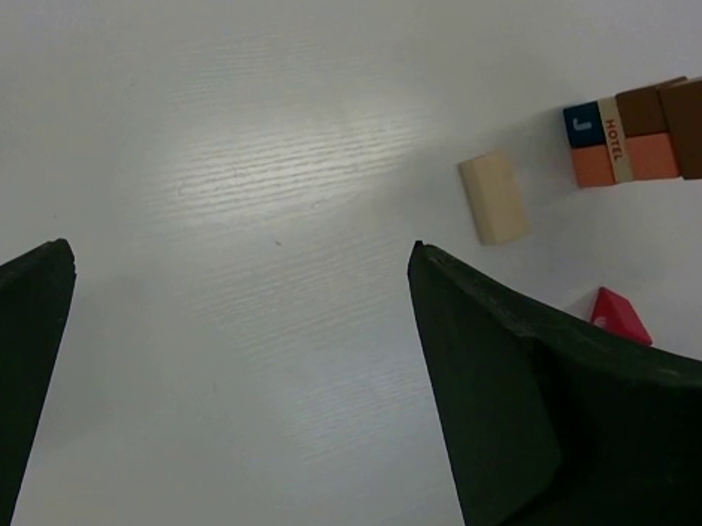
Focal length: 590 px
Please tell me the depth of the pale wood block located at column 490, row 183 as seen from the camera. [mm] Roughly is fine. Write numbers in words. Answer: Three hundred ninety-five millimetres
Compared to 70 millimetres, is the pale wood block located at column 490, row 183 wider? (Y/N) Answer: N
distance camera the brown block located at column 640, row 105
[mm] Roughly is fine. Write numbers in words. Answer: Three hundred seventy-eight millimetres
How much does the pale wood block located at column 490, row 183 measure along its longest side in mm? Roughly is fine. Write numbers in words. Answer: Sixty-one millimetres
